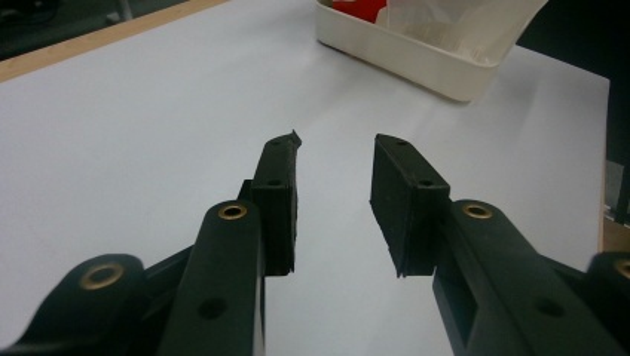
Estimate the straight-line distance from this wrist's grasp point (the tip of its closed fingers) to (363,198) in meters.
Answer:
0.15

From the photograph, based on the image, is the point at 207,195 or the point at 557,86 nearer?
the point at 207,195

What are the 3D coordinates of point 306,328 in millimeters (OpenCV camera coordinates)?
(-5, 87, 187)

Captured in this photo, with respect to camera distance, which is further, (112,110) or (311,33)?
(311,33)

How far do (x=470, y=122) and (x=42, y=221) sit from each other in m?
0.38

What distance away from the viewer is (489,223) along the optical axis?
7.1 centimetres

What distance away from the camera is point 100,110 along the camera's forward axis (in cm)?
28.7

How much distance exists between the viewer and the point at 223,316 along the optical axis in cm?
5.0

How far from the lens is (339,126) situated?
0.31 metres

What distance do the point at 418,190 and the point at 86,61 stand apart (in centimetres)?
38.6

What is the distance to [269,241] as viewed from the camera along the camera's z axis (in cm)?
8.2

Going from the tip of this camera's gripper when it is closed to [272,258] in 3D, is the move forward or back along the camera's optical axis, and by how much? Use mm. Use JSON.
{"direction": "back", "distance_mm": 23}

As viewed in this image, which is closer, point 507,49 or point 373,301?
point 373,301

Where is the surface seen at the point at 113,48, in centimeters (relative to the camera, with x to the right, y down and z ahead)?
(-22.3, -14.5, 35.5)

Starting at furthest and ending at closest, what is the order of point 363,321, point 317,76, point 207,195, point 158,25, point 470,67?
point 158,25 → point 317,76 → point 470,67 → point 207,195 → point 363,321

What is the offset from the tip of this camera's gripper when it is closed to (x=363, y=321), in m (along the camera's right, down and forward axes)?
(0.024, 0.091, 0.086)

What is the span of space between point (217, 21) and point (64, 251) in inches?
13.37

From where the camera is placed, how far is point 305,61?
0.38 meters

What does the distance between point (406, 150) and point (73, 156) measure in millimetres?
265

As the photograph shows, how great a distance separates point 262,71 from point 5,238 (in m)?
0.26

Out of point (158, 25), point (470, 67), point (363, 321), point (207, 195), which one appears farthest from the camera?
point (158, 25)

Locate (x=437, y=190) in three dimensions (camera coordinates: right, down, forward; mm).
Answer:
(30, 3, 78)

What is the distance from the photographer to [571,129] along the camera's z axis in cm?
35.4

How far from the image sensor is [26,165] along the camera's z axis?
239mm

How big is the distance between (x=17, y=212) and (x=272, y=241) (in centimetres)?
23.0

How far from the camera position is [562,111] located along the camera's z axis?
37.6 centimetres

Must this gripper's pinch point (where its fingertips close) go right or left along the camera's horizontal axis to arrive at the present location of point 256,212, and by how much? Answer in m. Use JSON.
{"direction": "left", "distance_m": 0.018}
